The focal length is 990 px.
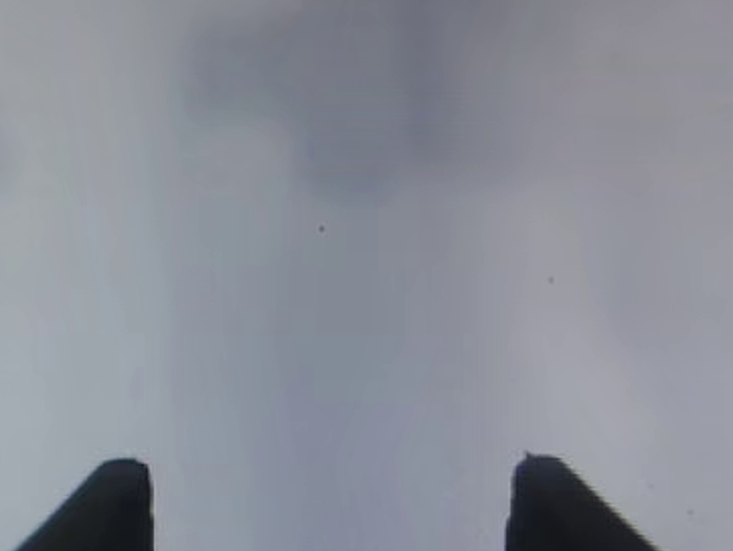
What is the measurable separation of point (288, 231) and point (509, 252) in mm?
63

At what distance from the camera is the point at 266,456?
267 mm

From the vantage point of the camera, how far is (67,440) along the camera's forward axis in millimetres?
253

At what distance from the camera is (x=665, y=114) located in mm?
289

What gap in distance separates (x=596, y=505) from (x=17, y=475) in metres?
0.187

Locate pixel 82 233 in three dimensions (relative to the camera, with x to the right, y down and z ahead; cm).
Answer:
(-7.2, -1.1, 25.0)

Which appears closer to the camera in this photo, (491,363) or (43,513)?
(43,513)

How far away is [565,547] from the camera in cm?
9.7

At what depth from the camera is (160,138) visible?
25.4 cm

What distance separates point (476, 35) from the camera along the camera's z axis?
273 mm

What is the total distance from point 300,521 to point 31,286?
9.5cm

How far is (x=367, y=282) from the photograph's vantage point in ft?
0.888

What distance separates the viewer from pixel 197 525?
10.38 inches

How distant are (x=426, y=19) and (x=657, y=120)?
74 mm

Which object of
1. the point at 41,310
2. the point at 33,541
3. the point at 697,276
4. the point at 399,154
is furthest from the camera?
the point at 697,276

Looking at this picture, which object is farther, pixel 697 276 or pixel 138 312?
pixel 697 276

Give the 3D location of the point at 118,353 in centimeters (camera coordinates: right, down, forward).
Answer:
(-6.4, 2.0, 25.5)

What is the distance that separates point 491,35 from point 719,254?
9.4 cm

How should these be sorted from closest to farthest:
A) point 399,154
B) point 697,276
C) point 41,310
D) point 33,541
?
point 33,541 → point 41,310 → point 399,154 → point 697,276

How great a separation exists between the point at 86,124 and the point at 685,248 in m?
0.172

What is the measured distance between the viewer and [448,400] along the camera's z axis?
279mm

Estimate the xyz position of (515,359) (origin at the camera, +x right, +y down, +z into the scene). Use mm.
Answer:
(42, 24, 283)

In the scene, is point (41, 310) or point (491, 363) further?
point (491, 363)
